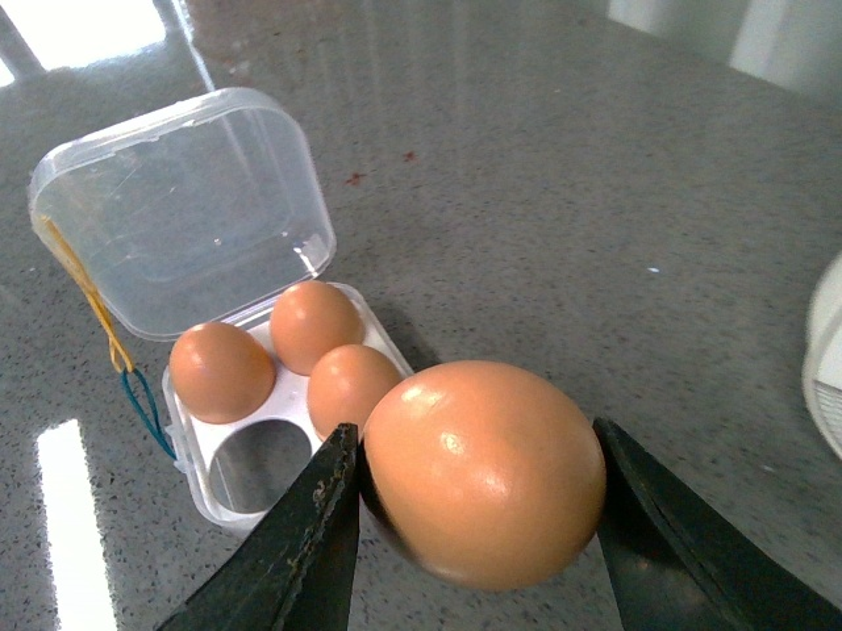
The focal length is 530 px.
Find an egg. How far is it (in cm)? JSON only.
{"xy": [487, 463], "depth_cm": 8.0}
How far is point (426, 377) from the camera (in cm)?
9.6
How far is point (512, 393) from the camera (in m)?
0.089
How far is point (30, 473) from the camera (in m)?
0.258
